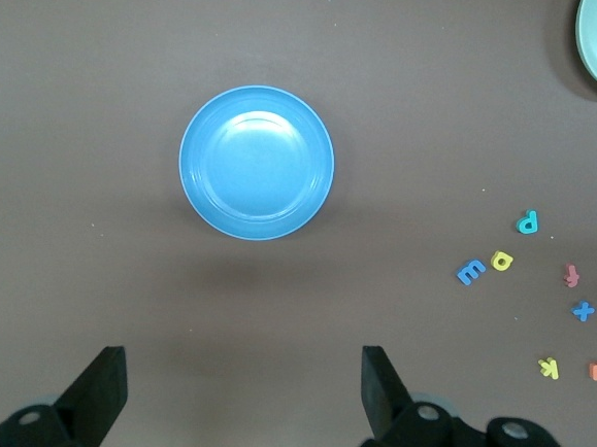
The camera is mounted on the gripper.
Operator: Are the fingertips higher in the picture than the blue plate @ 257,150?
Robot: No.
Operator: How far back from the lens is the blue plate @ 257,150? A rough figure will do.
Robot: ~21 in.
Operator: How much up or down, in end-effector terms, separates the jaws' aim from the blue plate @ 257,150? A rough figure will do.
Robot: Up by 4 in.
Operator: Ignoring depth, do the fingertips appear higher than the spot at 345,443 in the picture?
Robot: Yes.
